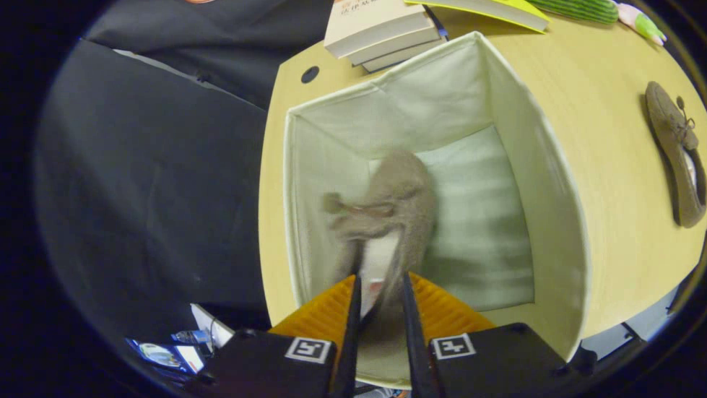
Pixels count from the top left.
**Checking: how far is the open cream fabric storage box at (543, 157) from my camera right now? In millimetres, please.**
Approx. 111 millimetres.

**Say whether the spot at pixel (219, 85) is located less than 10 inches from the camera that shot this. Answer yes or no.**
No.

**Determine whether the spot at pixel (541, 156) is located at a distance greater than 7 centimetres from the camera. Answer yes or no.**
Yes.

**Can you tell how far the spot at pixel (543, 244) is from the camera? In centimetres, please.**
Approx. 15.0 centimetres.

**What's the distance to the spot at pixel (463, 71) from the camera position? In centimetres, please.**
Approx. 15.5 centimetres.

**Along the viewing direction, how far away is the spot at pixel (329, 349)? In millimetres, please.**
Approx. 65 millimetres.

